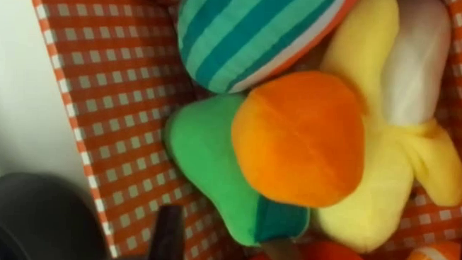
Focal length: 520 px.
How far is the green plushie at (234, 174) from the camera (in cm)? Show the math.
Actual size ≈ 7.5 cm
Opposite edges: (193, 103), (271, 239)
Size in pixels = √((271 - 193)² + (239 - 103)²) = 157 px
Depth = focal length × actual size / size in pixels = 520 × 7.5 / 157 = 24.8 cm
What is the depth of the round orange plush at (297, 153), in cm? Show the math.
Actual size ≈ 5.3 cm
Opposite edges: (297, 72), (297, 205)
Size in pixels = 205 - 72 = 133 px
Depth = focal length × actual size / size in pixels = 520 × 5.3 / 133 = 20.7 cm
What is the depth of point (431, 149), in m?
0.221
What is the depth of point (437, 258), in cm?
25.5
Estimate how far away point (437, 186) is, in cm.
23.3
